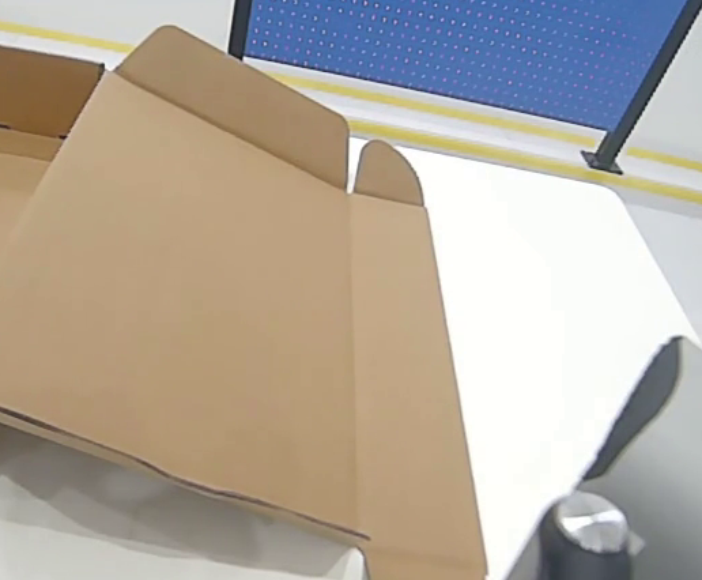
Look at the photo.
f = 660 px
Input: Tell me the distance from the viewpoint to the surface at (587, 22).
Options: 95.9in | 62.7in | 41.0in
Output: 95.9in
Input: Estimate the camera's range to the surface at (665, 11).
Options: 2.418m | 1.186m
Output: 2.418m
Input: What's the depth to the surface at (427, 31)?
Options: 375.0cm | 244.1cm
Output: 244.1cm
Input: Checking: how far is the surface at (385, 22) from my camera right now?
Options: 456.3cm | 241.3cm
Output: 241.3cm
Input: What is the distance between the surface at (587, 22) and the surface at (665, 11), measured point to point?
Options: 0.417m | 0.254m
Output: 0.254m
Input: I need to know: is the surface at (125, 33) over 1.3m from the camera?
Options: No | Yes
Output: Yes
